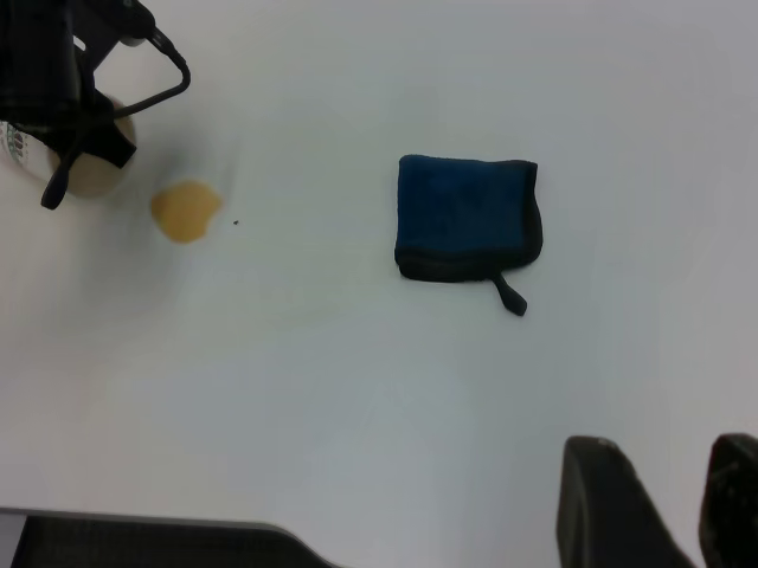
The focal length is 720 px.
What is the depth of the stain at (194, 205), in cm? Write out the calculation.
Physical size ≈ 5.5 cm
Edges: (161, 228), (215, 192)
Size in the image = √((215 - 161)² + (228 - 192)²) = 65 px
Depth = focal length · physical size / size in the image = 720 · 5.5 / 65 = 60.9 cm
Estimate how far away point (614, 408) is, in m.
0.50
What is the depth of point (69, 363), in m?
0.54
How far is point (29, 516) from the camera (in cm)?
48.3
